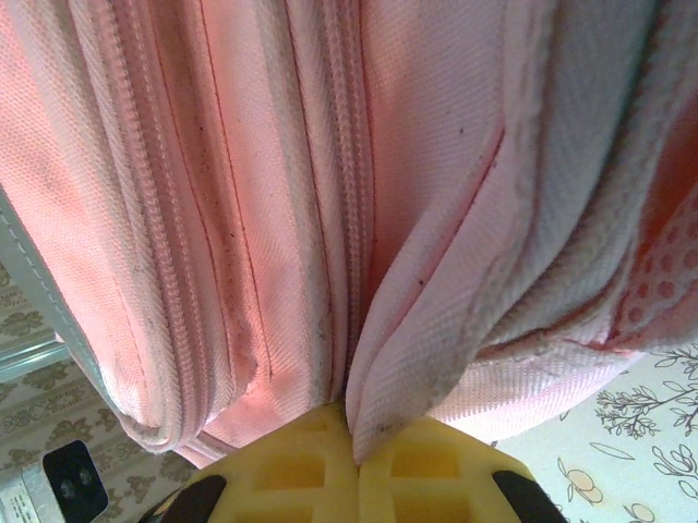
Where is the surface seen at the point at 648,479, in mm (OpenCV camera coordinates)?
(100, 74, 141)

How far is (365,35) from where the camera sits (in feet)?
0.242

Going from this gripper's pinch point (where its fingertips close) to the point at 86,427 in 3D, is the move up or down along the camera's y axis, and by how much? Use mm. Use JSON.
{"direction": "down", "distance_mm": 266}

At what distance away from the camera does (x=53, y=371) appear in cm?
80.9

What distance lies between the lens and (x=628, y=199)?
6.4 centimetres

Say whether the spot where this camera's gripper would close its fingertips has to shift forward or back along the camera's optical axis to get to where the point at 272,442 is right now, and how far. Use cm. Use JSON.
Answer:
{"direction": "back", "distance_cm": 2.1}

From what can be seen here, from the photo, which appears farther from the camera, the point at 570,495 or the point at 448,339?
the point at 570,495

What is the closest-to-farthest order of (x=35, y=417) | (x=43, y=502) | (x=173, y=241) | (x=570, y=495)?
(x=173, y=241) < (x=570, y=495) < (x=43, y=502) < (x=35, y=417)

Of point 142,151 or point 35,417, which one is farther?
point 35,417

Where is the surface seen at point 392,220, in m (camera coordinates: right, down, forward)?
(0.008, -0.008, 0.085)

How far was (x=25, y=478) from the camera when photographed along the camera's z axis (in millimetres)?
212

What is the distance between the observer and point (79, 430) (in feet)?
2.476

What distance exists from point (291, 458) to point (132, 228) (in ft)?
0.167

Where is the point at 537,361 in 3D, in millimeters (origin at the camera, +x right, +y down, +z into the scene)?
(33, 18, 75)

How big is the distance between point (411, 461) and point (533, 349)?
28mm

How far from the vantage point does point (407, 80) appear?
74 mm

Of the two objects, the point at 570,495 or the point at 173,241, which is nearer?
the point at 173,241

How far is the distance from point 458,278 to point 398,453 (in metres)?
0.031

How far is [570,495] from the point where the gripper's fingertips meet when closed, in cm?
12.7

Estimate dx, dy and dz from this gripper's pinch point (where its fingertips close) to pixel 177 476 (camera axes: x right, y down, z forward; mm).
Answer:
(-313, 349, 659)

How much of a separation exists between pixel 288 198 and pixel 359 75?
0.083ft

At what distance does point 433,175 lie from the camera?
0.075m

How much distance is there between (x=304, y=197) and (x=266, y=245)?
0.016 m

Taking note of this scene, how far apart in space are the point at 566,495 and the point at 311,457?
0.148m

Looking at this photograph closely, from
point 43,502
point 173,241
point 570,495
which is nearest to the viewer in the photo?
point 173,241

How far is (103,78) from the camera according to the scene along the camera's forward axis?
0.071 metres

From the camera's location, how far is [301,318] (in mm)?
88
